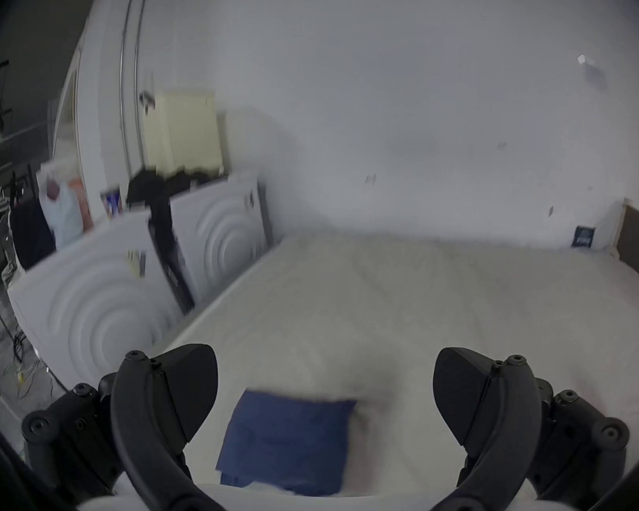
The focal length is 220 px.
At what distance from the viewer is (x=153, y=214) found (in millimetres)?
648

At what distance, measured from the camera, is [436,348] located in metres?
0.460

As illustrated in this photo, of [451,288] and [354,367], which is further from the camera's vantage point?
[451,288]

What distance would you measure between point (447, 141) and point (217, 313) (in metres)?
1.141

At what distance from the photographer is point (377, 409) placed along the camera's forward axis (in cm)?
36.3

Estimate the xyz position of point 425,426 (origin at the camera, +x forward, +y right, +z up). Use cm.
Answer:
(30.8, 19.0, -32.0)

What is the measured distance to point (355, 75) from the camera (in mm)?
817

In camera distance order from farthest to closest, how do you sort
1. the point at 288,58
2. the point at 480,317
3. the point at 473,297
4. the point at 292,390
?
the point at 288,58 → the point at 473,297 → the point at 480,317 → the point at 292,390

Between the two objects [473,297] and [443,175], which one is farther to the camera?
[443,175]

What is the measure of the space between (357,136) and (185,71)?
1384mm

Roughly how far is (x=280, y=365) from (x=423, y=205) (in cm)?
93.2

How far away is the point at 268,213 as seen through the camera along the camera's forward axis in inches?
54.04

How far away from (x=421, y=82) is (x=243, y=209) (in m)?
1.045

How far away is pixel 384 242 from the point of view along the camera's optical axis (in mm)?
984

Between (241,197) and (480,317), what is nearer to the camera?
(480,317)

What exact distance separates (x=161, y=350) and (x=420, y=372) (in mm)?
689

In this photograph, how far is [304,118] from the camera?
3.328ft

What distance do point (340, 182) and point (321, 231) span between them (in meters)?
0.284

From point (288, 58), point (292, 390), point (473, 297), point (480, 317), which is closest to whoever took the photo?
point (292, 390)

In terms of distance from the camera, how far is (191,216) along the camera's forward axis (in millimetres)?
782

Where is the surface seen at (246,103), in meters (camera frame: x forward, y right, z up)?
(1.075, -0.436, 0.881)

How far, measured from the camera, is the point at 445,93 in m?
0.710

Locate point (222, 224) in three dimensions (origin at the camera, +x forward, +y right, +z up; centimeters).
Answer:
(95.4, -44.0, 13.4)
